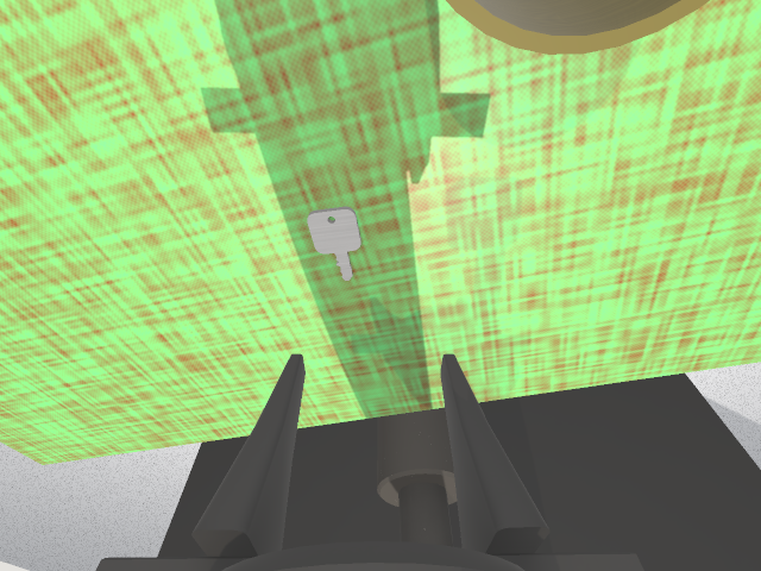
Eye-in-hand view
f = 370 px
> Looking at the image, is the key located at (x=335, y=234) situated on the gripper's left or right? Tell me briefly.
It's left for the key located at (x=335, y=234).
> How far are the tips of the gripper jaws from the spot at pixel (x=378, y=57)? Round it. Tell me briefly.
5 inches away.
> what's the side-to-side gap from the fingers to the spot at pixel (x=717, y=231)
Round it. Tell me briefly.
7 inches to the right or so.
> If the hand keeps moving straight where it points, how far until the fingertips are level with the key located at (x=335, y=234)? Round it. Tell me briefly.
3 inches forward.
